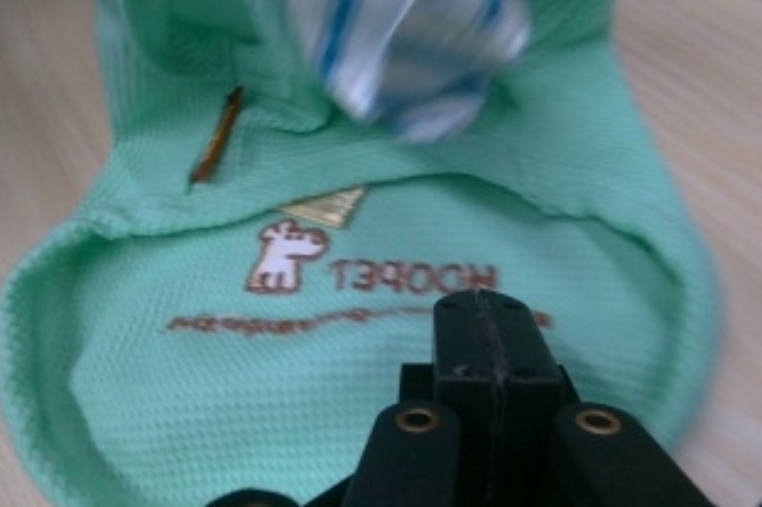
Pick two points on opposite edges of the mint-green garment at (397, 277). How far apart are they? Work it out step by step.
Actual span ~ 17.8 cm
Edges: (11, 277), (716, 277)
Span in pixels = 716 - 11 = 705 px
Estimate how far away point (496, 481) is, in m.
0.075
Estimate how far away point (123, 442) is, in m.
0.107
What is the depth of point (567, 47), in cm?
17.5
